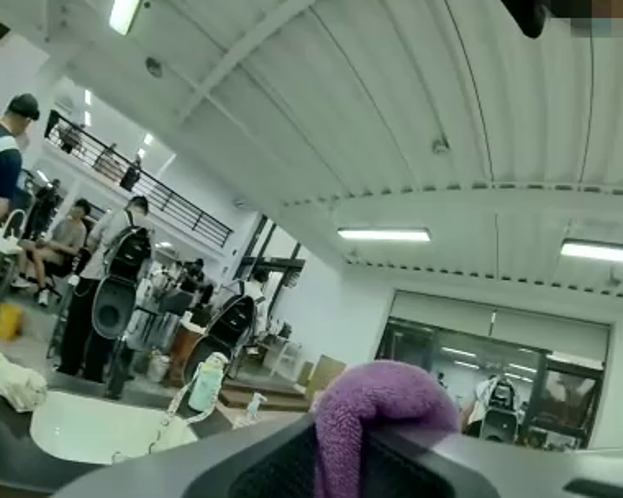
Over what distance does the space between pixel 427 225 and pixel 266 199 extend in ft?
7.137

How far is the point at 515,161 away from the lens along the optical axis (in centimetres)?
155.6

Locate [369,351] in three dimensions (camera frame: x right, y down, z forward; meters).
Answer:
(0.973, 1.697, 3.814)

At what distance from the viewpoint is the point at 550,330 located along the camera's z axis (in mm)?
2454

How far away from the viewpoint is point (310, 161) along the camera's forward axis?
2667mm

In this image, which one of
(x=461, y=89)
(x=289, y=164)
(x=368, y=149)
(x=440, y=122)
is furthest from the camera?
(x=289, y=164)

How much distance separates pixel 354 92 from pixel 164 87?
1.949 m

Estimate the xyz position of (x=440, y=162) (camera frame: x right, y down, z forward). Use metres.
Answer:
(1.077, -0.768, 1.964)

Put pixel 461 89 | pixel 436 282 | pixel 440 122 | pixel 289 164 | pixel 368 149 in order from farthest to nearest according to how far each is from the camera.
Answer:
1. pixel 436 282
2. pixel 289 164
3. pixel 368 149
4. pixel 440 122
5. pixel 461 89

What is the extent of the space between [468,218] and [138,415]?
2.951 m

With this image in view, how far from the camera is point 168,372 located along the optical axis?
2.418m

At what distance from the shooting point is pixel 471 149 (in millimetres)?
1699

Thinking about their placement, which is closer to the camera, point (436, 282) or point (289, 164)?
point (289, 164)

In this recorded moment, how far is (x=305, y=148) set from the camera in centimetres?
252.0

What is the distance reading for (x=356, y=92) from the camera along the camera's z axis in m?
1.737

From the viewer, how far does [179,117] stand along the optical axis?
245.3 cm

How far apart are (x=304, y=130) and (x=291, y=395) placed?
3.686 meters

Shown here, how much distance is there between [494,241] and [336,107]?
7.217 ft

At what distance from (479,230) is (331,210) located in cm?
181.1

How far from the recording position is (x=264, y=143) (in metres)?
2.666

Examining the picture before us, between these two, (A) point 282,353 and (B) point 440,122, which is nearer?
(B) point 440,122

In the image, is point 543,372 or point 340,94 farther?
point 543,372

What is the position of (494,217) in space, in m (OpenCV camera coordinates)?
(1.807, -0.384, 2.151)
